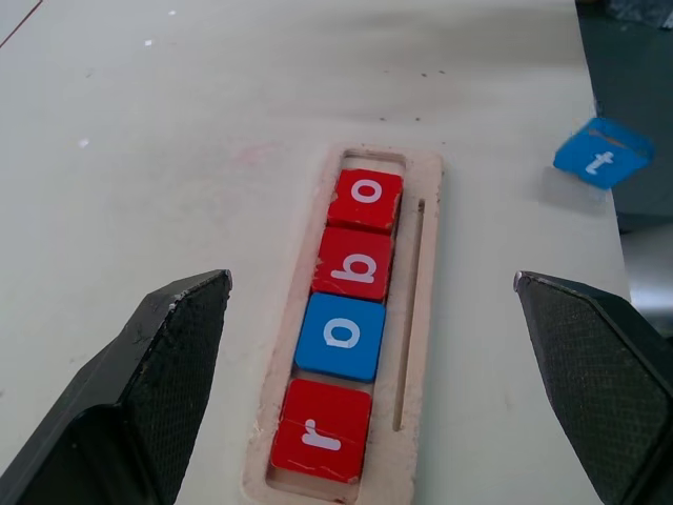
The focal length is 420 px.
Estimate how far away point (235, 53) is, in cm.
26.1
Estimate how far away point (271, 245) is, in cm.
19.4
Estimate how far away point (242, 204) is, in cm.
20.6
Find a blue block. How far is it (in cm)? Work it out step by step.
Location: (342, 330)
Opposite edges: (302, 329), (379, 344)
Apparent size = √((379 − 302)² + (344 − 329)²) = 78 px
Actual size ≈ 3.1 cm
Depth = focal length × actual size / apparent size = 420 × 3.1 / 78 = 16.7 cm
